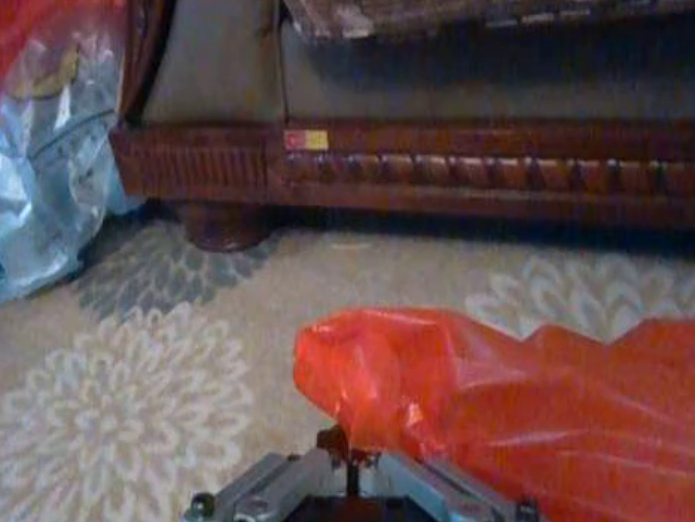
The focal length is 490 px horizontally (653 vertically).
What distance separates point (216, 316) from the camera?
0.639m

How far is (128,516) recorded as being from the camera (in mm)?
445

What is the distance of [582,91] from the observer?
20.25 inches

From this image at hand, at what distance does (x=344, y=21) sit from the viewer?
18.11 inches

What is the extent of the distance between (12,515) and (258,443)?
0.247 meters

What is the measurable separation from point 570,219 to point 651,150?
0.295ft

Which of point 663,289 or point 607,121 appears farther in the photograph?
point 663,289

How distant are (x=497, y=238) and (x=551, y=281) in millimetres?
94

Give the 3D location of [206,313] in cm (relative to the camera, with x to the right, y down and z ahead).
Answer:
(-19.1, 5.3, 64.4)

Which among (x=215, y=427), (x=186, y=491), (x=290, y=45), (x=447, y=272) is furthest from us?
(x=447, y=272)

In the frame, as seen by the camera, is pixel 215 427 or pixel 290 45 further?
pixel 290 45

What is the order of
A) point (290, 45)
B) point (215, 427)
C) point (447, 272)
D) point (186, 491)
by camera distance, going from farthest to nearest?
point (447, 272), point (290, 45), point (215, 427), point (186, 491)

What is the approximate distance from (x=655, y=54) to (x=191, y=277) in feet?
1.953

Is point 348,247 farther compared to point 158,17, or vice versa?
point 348,247

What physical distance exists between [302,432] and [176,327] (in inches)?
9.13

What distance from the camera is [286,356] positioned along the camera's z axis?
0.579 m

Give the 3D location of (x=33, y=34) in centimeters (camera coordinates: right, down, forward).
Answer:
(-45.4, -24.5, 68.2)

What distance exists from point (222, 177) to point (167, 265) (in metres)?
0.160

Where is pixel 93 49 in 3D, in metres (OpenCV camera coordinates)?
(-0.378, -0.235, 0.705)

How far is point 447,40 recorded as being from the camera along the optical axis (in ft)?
1.712

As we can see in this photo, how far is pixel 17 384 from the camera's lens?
1.910ft

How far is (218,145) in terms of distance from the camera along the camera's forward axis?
24.99 inches

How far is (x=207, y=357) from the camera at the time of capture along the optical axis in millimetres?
586
